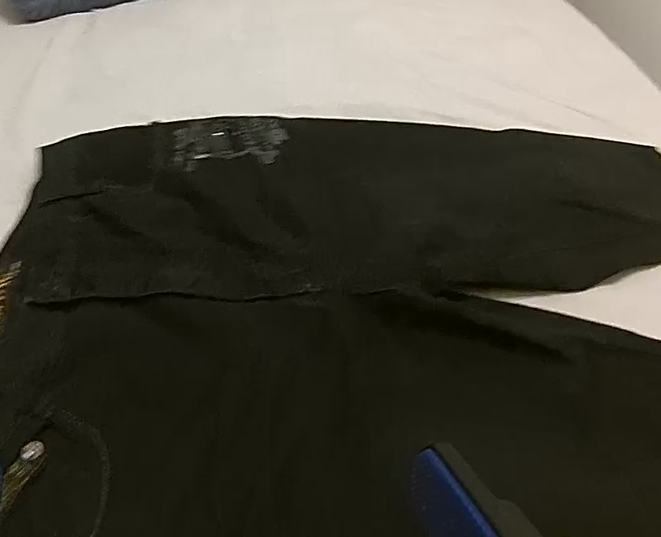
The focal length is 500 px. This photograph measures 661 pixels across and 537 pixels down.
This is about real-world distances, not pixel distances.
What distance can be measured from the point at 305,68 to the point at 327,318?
0.304m

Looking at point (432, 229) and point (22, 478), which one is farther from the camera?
point (432, 229)

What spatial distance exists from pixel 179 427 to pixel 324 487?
7.0 centimetres

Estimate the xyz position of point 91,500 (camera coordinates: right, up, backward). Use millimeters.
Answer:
(-97, -99, -178)

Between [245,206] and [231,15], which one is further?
[231,15]

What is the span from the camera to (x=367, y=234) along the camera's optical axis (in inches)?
12.00

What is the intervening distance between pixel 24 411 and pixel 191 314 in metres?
0.099

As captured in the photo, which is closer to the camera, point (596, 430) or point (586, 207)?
point (596, 430)

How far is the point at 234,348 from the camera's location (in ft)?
0.793

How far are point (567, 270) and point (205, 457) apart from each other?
0.837 feet

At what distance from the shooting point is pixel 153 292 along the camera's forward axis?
0.257 m

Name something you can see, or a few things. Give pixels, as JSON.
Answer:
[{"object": "white bed", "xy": [327, 6]}]

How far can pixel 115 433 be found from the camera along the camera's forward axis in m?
0.201

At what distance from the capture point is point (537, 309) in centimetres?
29.1

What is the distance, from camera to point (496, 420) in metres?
0.236

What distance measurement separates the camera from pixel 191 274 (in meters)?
0.268

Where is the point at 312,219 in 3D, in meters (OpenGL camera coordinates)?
(-0.011, 0.030, -0.307)

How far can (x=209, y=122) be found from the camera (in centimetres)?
36.4
